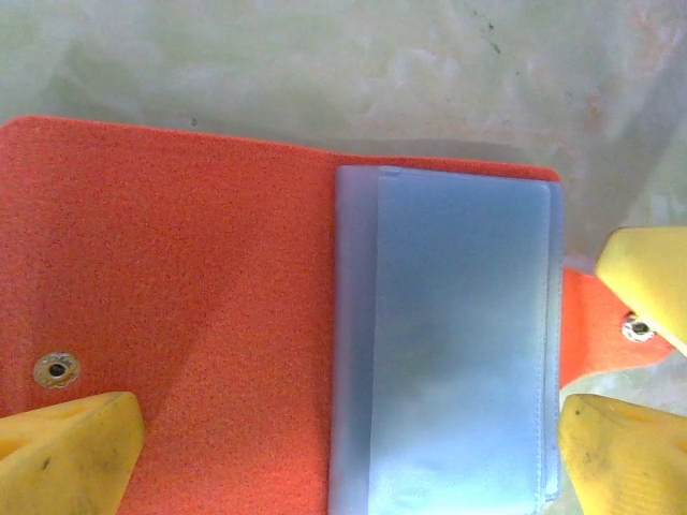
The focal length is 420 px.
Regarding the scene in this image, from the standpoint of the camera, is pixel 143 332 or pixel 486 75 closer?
pixel 143 332

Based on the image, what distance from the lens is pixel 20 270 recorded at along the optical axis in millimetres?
87

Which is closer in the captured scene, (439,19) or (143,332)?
(143,332)

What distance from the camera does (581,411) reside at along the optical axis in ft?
0.29

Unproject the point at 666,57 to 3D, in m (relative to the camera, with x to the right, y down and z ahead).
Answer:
(0.138, -0.086, 0.179)

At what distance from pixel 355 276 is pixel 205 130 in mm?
51

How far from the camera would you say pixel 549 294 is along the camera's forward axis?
0.12 metres

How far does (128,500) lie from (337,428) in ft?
0.17

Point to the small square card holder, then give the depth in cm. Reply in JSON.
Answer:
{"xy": [193, 279], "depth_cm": 9.8}

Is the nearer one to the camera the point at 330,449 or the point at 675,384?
the point at 330,449

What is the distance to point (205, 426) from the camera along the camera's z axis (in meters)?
0.10

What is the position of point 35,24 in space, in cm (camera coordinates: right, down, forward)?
(-6.5, -4.9, 8.8)

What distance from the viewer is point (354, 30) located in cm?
11.8

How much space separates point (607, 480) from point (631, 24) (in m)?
0.18

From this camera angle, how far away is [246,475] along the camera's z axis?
10.4 cm

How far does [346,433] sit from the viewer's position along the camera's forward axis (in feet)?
0.35

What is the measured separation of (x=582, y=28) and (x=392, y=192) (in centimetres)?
11.5

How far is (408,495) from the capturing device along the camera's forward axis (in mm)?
111
